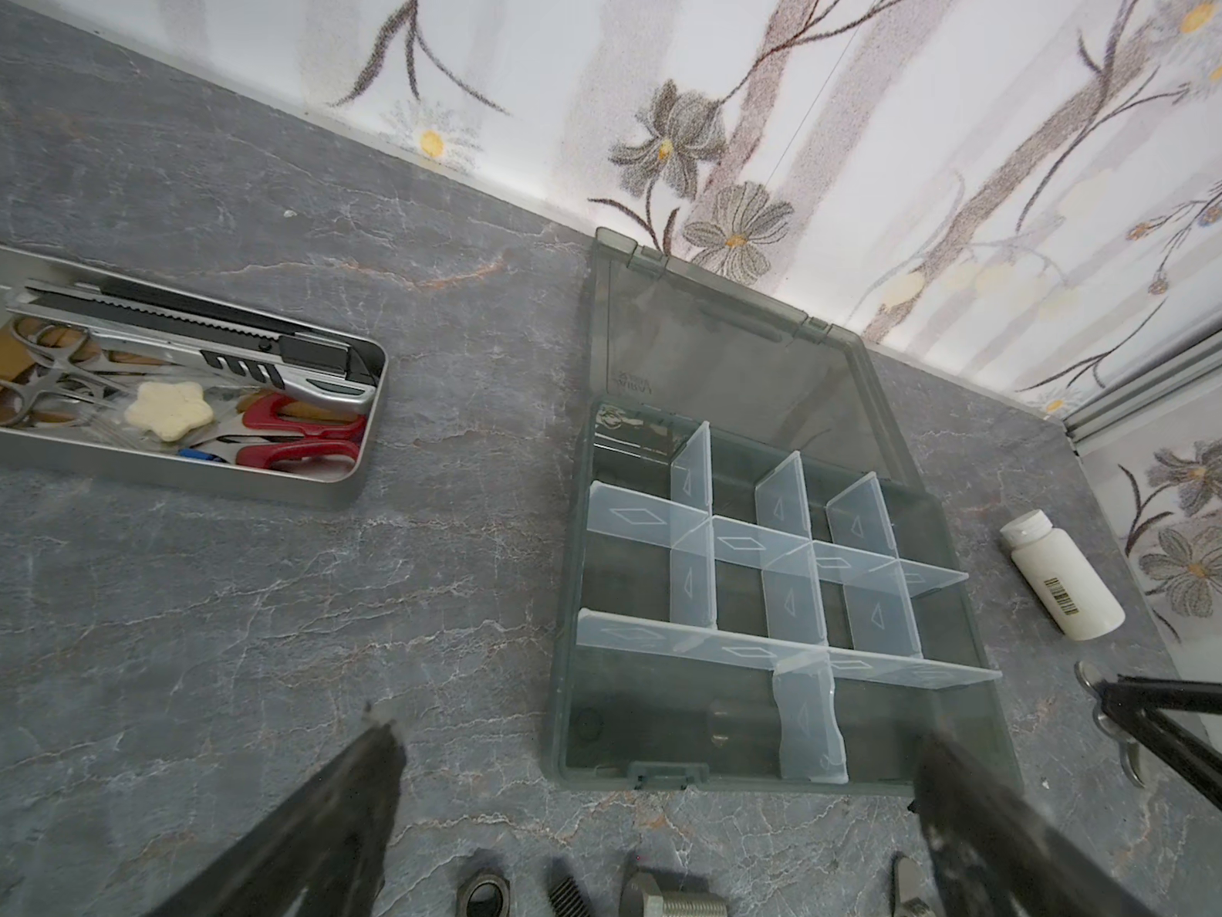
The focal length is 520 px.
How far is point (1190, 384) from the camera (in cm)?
64.6
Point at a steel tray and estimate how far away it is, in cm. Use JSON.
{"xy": [139, 473], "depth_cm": 23.3}
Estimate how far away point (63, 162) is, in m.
0.293
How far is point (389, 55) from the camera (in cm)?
38.8
